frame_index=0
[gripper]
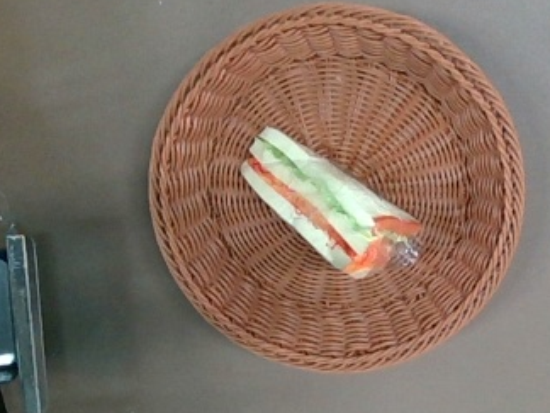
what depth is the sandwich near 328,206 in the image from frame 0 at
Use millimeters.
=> around 467 mm
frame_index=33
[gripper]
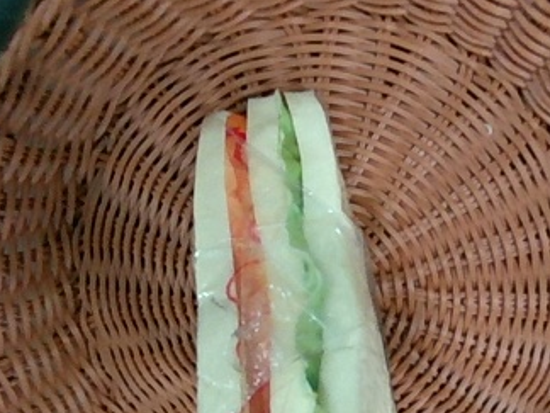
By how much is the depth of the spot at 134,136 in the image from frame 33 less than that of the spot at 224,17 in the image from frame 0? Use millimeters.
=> 268 mm
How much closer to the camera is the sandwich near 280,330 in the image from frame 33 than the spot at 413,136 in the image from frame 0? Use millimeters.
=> 346 mm
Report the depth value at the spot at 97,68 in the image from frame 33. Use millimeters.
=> around 262 mm
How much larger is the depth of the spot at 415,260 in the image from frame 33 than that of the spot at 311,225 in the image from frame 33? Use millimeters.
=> around 49 mm
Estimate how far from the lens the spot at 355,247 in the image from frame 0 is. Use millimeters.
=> around 445 mm
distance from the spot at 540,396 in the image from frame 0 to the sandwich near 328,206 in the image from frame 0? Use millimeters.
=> around 304 mm
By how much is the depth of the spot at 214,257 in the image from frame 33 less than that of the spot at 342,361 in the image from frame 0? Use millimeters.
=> 338 mm
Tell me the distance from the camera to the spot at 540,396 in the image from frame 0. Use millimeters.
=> around 587 mm
